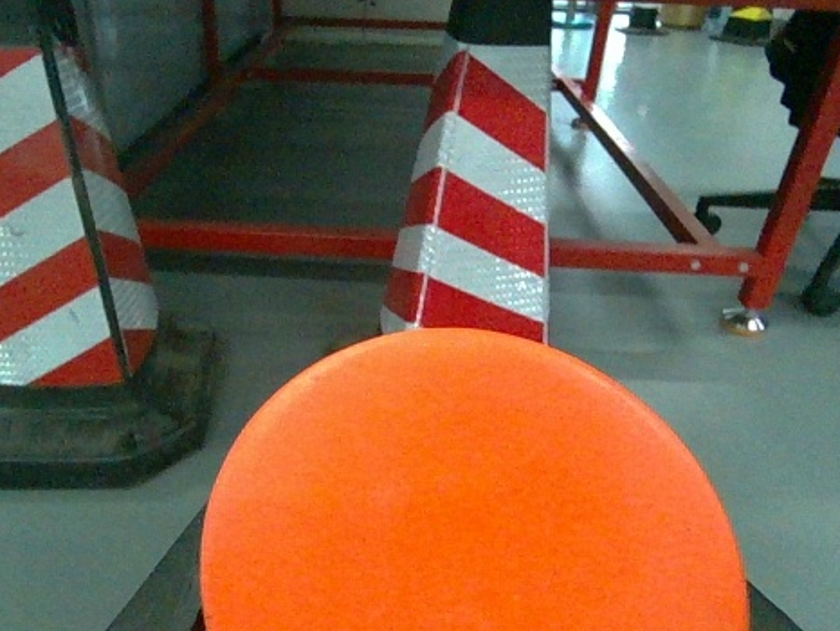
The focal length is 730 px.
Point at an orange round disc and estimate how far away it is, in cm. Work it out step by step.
Position in the image: (473, 545)
Endpoints: (200, 540), (736, 540)
Apparent size = 736 - 200 = 536 px
Physical size ≈ 4.8 cm
Distance = focal length · physical size / apparent size = 730 · 4.8 / 536 = 6.5 cm
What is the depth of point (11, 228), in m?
0.83
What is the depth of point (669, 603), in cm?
6.2
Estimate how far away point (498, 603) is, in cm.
6.0
